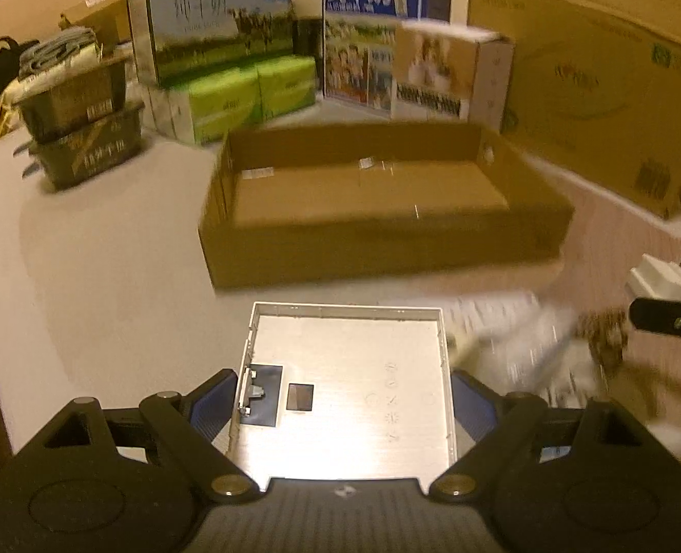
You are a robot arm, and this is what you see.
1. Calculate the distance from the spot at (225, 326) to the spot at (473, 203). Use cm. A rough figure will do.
30
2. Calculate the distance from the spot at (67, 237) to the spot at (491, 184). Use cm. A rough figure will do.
53
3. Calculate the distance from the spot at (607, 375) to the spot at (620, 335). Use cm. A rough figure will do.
4
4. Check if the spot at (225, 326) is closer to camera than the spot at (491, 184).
yep
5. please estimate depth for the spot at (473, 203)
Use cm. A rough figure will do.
42
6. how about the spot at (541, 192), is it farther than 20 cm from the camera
yep
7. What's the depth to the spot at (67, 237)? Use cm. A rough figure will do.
37
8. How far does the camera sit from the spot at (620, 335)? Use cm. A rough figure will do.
25
